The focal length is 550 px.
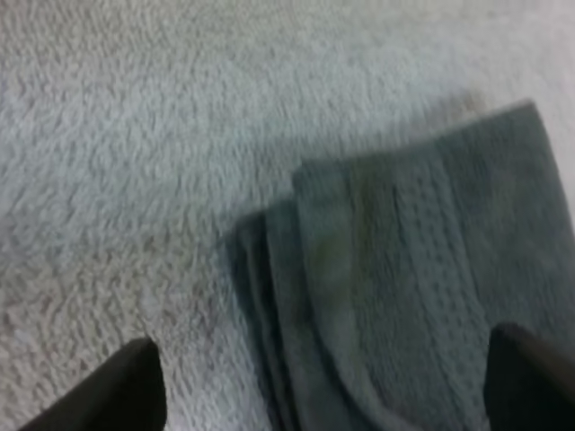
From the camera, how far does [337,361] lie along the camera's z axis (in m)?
0.17

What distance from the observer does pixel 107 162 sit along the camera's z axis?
14.7cm

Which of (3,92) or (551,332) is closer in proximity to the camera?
(3,92)

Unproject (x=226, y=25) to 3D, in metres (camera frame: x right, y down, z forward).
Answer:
(-0.022, -0.061, 0.169)

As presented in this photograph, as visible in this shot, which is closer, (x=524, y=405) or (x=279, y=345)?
(x=524, y=405)

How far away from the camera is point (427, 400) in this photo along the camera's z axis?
18.6 centimetres

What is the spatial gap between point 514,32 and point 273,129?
0.13 m

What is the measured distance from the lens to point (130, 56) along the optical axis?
0.502 ft

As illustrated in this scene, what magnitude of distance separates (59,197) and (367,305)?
99mm

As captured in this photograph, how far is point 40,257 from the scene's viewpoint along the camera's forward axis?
136 mm

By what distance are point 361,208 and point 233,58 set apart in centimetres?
6.4

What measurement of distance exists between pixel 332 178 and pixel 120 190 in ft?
0.23

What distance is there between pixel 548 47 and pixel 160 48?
0.18 m

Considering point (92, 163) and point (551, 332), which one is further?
point (551, 332)

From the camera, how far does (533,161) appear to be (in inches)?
8.84

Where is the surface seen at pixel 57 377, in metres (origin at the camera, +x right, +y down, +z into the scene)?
(-0.059, 0.037, 0.135)

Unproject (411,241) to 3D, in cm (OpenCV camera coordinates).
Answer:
(4.0, 0.6, 19.2)

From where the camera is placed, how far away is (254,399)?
0.16 m

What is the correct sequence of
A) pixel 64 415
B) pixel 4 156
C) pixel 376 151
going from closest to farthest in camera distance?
pixel 64 415 < pixel 4 156 < pixel 376 151

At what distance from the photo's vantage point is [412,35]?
208 millimetres

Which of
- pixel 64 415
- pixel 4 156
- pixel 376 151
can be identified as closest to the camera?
pixel 64 415

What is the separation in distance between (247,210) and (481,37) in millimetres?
131

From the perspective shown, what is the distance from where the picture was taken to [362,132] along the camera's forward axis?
7.52 inches
